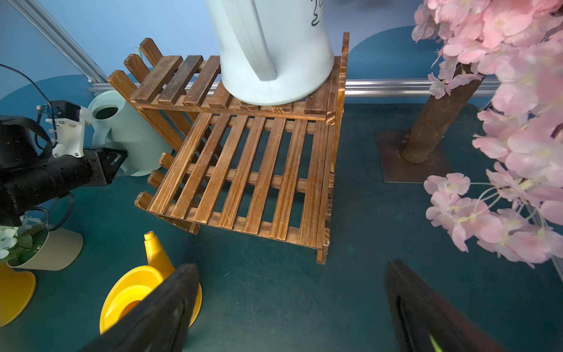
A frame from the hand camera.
Relative to my fingers, the small yellow container near (143, 277) is on my left.
Measured from the fingertips, the brown slatted shelf rack near (182, 202) is 28.7 cm away.
The along-axis distance from the fingertips to the small yellow container near (143, 277) works out to 14.0 cm.
